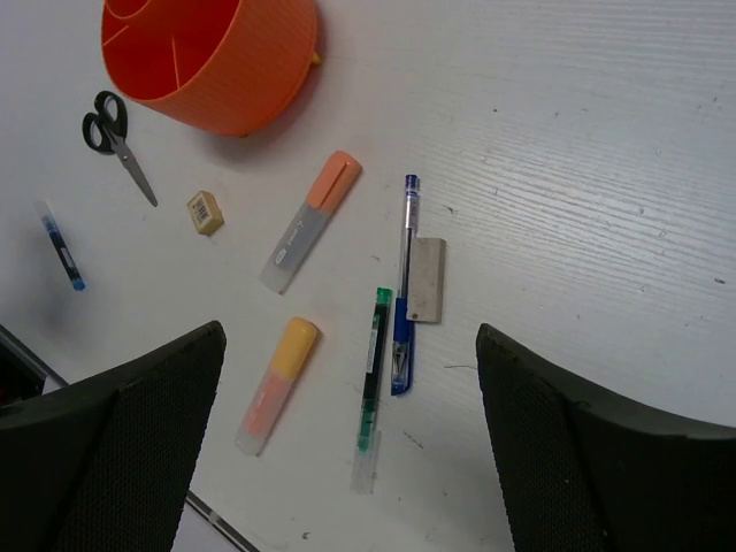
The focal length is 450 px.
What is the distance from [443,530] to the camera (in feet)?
0.936

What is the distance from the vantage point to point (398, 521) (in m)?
0.300

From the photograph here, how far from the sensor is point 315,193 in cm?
33.0

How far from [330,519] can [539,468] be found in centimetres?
27.3

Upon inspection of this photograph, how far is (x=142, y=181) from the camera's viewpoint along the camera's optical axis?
1.484ft

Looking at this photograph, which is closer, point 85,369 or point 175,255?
point 175,255

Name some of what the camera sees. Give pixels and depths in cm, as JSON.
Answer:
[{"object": "green pen", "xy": [370, 385], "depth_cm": 31.0}, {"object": "white eraser", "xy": [426, 280], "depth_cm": 29.3}]

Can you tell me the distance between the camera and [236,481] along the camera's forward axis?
36.9 cm

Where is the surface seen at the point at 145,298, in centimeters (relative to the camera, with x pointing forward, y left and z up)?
(43.9, 21.8, -1.5)

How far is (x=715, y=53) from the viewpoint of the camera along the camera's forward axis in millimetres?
236

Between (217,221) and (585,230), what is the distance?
289 mm

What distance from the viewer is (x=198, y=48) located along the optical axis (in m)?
0.311

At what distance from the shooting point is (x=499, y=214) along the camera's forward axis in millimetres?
283

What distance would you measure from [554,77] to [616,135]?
0.174 feet

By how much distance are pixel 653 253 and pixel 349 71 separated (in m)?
0.246

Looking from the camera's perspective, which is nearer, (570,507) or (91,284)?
(570,507)

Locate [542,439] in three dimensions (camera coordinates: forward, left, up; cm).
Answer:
(9.3, -3.6, -3.3)

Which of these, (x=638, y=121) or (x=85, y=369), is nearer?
(x=638, y=121)
